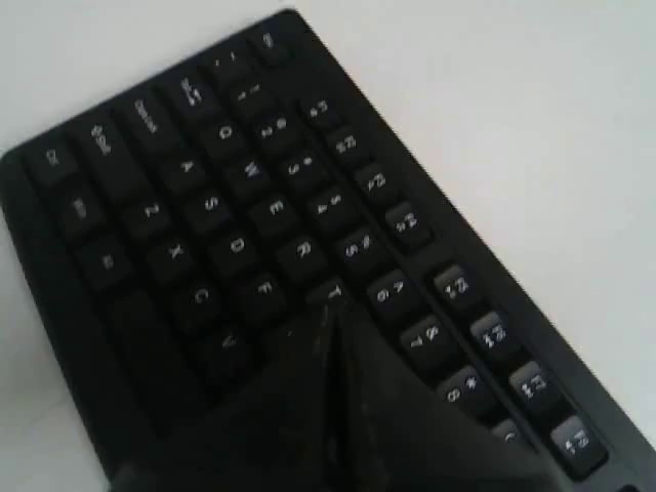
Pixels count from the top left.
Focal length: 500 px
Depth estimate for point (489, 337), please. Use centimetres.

Looks like 16.0 centimetres.

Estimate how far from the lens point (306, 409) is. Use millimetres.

About 70 millimetres from the camera.

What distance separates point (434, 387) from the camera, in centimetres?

The depth is 15.6 centimetres.

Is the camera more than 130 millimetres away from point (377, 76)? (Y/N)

Y

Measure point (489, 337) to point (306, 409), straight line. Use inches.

I'd say 4.2 inches.

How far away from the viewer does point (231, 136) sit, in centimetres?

The camera is 18.9 centimetres from point (231, 136).

